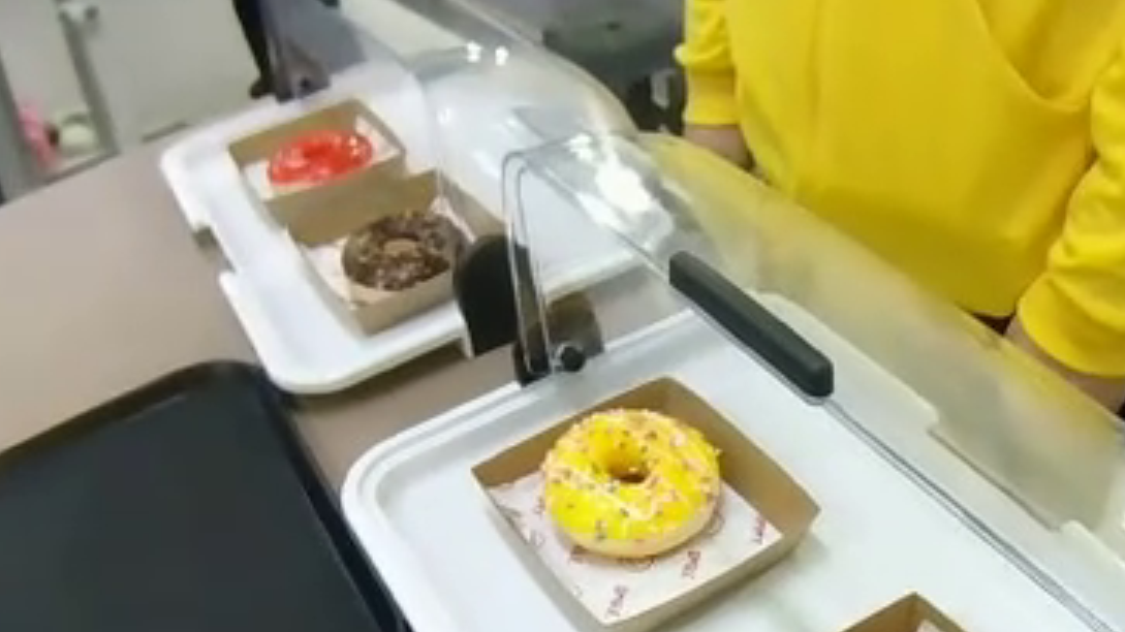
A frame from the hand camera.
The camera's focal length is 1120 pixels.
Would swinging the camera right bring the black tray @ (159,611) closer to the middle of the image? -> no
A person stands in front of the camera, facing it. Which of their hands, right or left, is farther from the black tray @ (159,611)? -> left
